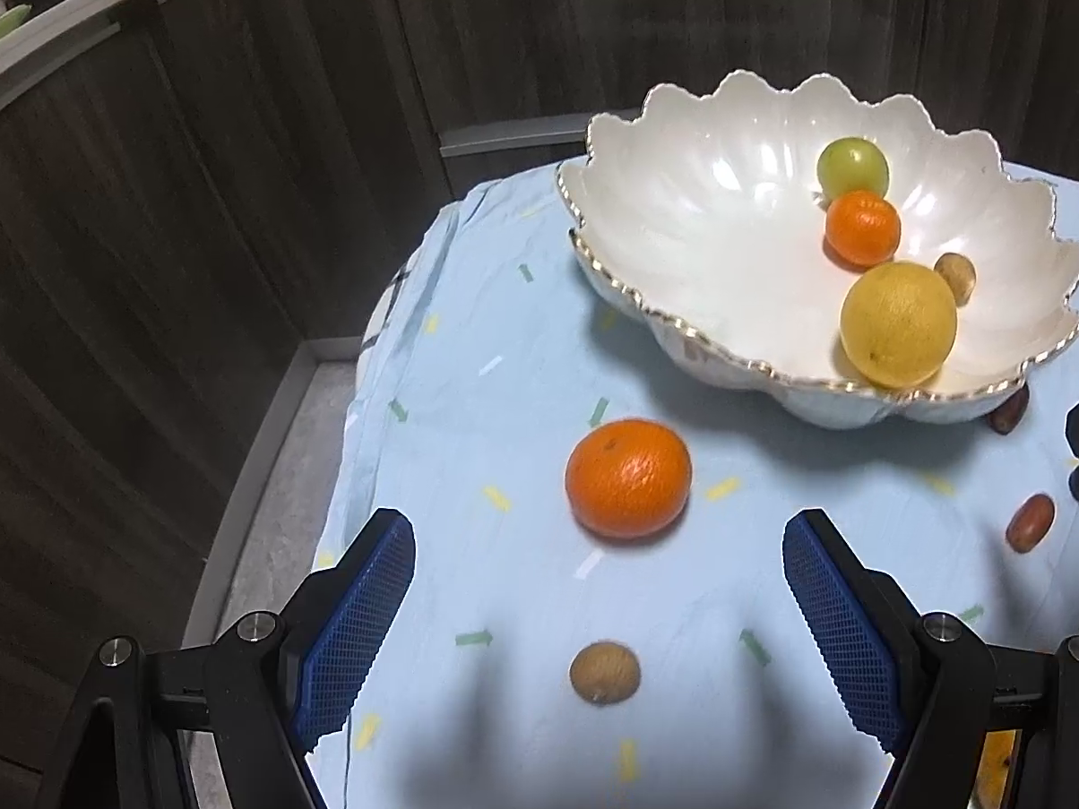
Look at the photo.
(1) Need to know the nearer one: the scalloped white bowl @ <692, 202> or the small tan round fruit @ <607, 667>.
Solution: The small tan round fruit
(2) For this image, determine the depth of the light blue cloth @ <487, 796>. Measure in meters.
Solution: 0.143 m
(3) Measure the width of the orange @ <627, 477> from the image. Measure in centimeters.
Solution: 4.5 cm
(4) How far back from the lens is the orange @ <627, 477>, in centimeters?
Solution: 18.6 cm
